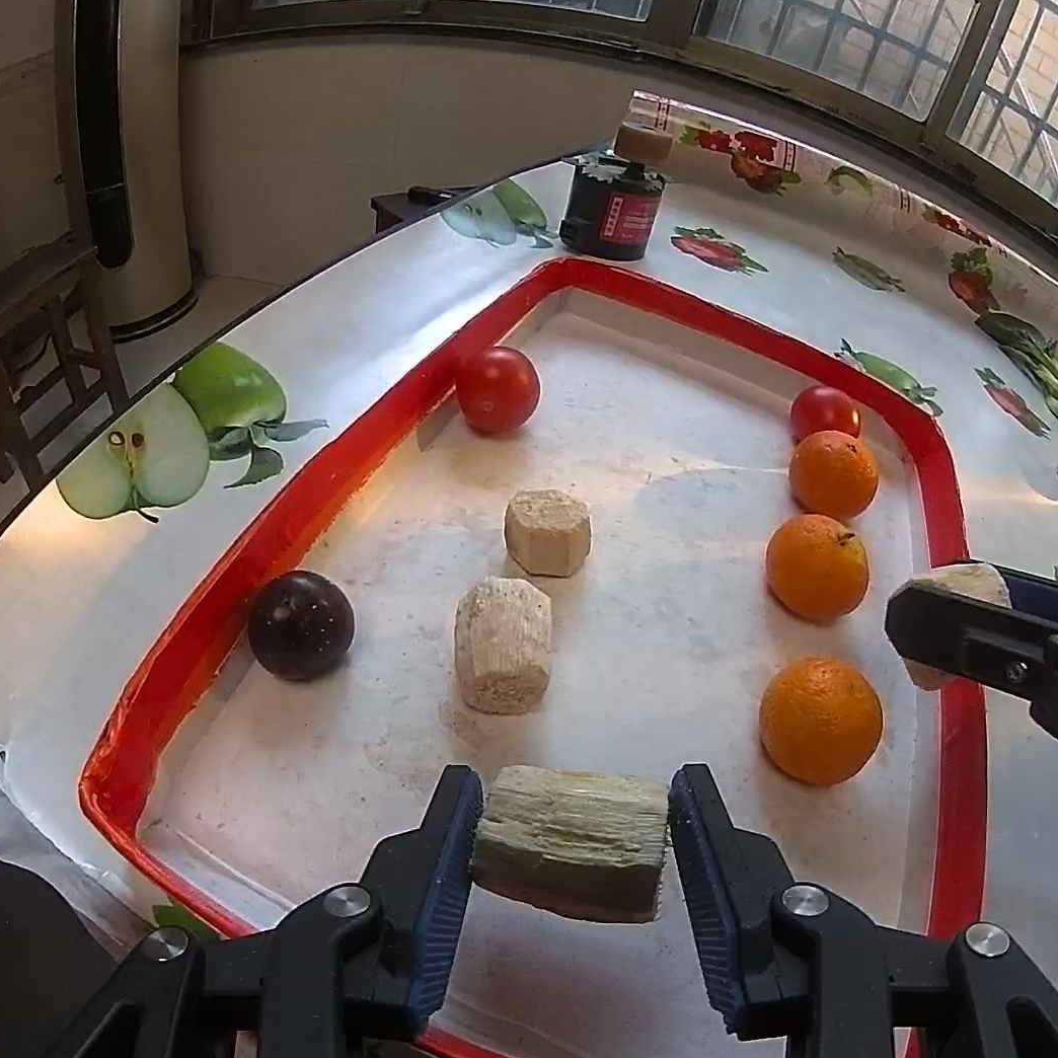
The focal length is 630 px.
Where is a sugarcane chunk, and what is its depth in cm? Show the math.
Location: (572, 852)
Endpoints: (476, 834), (665, 855)
Apparent size = √((665 − 476)² + (855 − 834)²) = 190 px
Physical size ≈ 3.3 cm
Distance = focal length × physical size / apparent size = 630 × 3.3 / 190 = 10.9 cm
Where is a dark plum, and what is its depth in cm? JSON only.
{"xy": [300, 624], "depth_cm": 14.1}
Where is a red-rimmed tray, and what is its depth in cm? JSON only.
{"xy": [945, 523], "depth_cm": 22.6}
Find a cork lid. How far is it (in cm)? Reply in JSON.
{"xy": [643, 144], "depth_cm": 29.3}
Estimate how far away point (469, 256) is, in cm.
30.2
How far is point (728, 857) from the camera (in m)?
0.089
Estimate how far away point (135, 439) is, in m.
0.169
